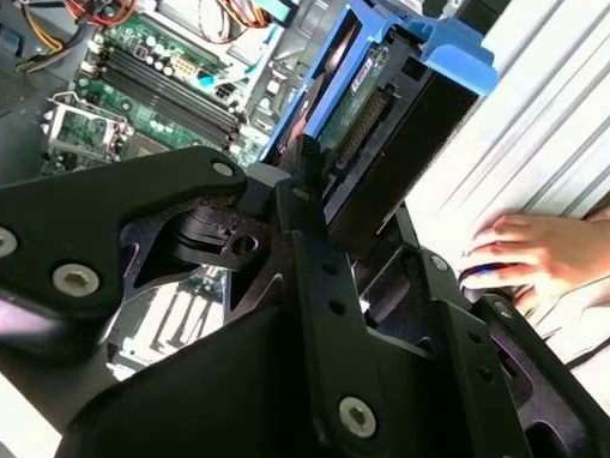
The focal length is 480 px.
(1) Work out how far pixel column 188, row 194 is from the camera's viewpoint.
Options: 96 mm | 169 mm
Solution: 96 mm
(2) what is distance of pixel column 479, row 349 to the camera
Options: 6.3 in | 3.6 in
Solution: 3.6 in
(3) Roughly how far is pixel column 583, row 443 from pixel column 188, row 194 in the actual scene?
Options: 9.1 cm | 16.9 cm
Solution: 9.1 cm
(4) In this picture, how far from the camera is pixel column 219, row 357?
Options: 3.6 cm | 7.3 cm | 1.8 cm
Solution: 7.3 cm
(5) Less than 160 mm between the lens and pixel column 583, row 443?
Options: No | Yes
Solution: Yes
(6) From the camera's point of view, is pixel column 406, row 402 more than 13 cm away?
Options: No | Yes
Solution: No
